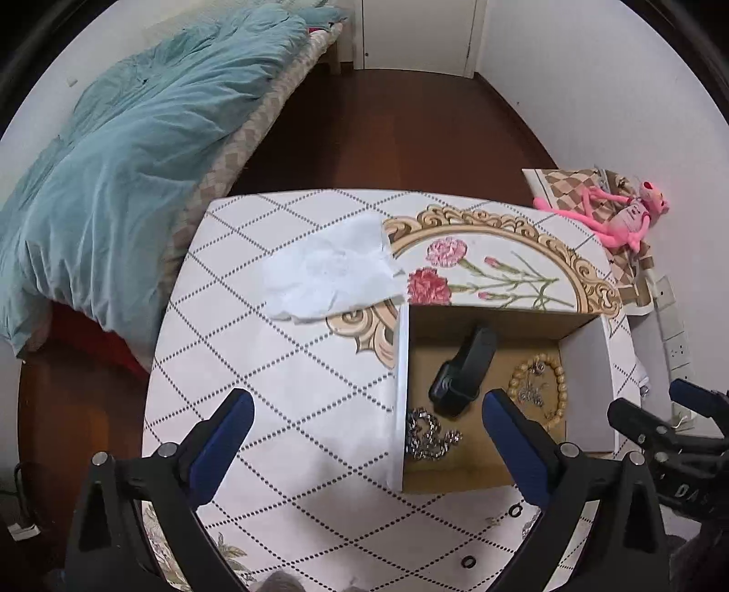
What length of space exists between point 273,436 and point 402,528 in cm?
13.3

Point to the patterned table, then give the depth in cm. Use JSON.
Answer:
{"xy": [283, 387], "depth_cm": 22.5}

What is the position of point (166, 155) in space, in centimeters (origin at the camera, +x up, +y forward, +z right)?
(19.2, 24.2, -24.8)

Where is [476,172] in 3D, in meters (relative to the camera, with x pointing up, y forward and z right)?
(0.561, 0.986, 0.455)

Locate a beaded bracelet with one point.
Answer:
[539,387]

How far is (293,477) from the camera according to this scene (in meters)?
0.19

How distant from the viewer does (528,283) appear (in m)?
0.26

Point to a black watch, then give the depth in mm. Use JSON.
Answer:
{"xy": [463, 373], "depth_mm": 180}

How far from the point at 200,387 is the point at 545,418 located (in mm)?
322

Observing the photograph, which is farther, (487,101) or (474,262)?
(487,101)

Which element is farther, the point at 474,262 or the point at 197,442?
the point at 474,262

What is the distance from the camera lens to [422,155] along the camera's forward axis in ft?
3.34

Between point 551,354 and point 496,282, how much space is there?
0.304ft

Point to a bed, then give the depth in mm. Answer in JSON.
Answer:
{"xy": [255, 136], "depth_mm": 448}

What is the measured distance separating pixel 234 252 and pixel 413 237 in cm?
19.7

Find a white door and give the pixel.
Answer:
[417, 32]

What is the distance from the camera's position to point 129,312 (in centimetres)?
21.4

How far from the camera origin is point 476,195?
3.048 ft

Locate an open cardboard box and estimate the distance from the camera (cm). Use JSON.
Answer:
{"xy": [482, 477], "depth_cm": 15.7}

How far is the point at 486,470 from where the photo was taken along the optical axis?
0.18 metres

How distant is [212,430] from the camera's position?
0.08 meters

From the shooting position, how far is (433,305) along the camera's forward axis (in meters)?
0.18

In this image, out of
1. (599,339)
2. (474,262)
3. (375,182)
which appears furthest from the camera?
(375,182)
